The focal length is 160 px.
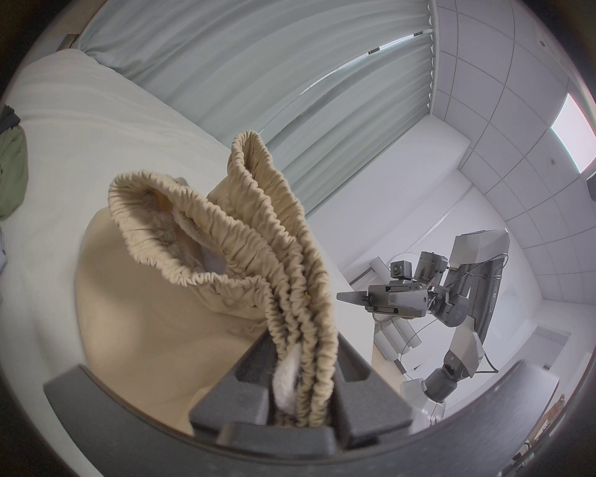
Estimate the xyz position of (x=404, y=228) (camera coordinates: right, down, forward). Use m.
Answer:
(1.685, -0.170, 2.256)

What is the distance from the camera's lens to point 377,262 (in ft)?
6.97

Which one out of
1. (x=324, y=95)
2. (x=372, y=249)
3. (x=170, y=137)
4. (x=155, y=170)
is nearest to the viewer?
(x=155, y=170)

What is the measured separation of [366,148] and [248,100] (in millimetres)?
1493

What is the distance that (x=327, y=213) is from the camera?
217.5 centimetres

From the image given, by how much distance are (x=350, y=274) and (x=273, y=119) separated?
2.19 metres

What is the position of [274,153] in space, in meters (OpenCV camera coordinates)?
(-0.194, -0.714, 1.250)

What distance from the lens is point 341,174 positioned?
6.299 feet

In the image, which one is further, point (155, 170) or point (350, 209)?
point (350, 209)

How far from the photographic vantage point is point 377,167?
6.404ft

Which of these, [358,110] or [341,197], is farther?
[341,197]

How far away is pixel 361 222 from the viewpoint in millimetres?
2058

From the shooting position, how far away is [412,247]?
7.230 feet

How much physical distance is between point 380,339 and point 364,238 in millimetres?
1457

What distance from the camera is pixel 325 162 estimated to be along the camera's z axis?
163.9cm

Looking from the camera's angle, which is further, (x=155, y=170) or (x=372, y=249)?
(x=372, y=249)

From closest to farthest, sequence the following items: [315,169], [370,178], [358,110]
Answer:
1. [358,110]
2. [315,169]
3. [370,178]

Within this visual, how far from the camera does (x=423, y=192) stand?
1.81 m

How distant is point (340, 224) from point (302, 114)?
4.669 ft

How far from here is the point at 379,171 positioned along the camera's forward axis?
6.392ft

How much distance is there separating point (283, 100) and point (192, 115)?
2.031 ft

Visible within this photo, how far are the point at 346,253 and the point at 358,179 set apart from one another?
102.2 cm

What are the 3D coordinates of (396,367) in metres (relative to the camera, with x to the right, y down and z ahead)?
(1.624, 2.115, 1.937)
